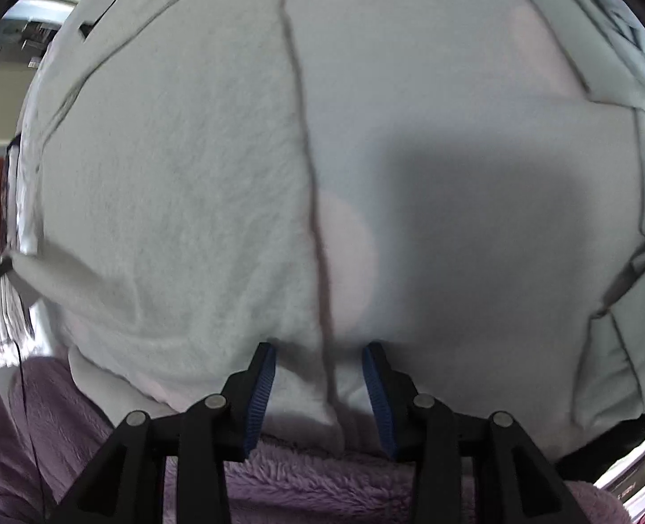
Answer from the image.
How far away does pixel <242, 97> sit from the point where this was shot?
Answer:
121 millimeters
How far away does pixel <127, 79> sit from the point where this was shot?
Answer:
151 millimeters
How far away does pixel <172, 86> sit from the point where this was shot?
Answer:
135 millimeters
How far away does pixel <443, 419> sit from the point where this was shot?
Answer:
62 millimeters
